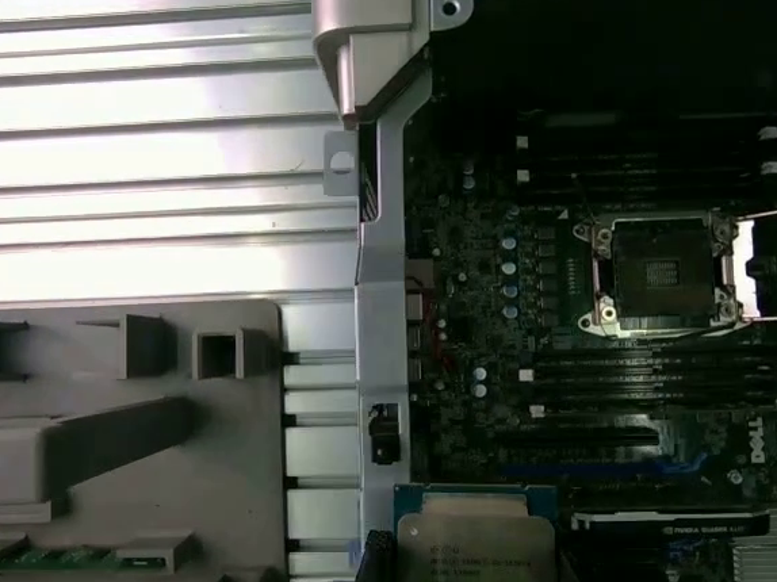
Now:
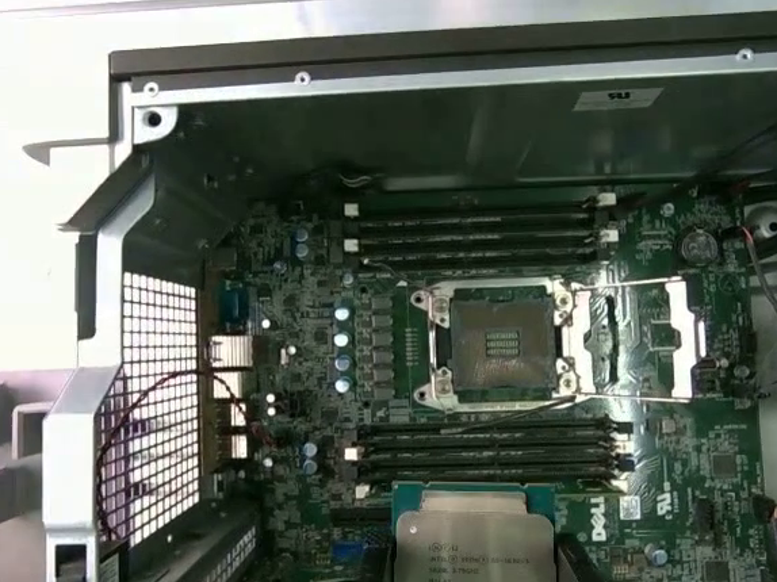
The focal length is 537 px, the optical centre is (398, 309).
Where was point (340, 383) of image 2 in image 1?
[508, 310]
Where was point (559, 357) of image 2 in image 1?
[718, 287]
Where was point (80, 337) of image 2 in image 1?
[362, 220]
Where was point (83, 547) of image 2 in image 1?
[395, 407]
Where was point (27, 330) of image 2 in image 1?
[181, 266]
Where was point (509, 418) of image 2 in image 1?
[668, 345]
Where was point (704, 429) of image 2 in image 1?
out of view
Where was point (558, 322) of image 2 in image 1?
[716, 253]
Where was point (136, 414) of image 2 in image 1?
hidden
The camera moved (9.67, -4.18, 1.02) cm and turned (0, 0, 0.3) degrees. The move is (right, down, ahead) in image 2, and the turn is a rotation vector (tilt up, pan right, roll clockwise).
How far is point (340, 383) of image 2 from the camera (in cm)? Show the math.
In image 1: (508, 310)
Lens distortion: small
Corrected for the turn = (508, 310) rotated by (0, 0, -0.3) degrees = (508, 309)
Shift in x = 508 - 340 = 168 px
Pixels from centre = 508 - 398 = 110 px
Depth = (focal length · move right - pixels from centre · move ahead) / shift = (537 · 9.67 - 110 · 1.02) / 168 = (5192.79 - 112.2) / 168 = 5080.59 / 168 = 30.2 cm
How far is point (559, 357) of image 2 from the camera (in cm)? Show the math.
In image 1: (718, 287)
Lens distortion: small
Corrected for the turn = (718, 287) rotated by (0, 0, -0.3) degrees = (718, 285)
Shift in x = 718 - 559 = 159 px
Pixels from centre = 718 - 398 = 320 px
Depth = (focal length · move right - pixels from centre · move ahead) / shift = (537 · 9.67 - 320 · 1.02) / 159 = (5192.79 - 326.4) / 159 = 4866.39 / 159 = 30.6 cm
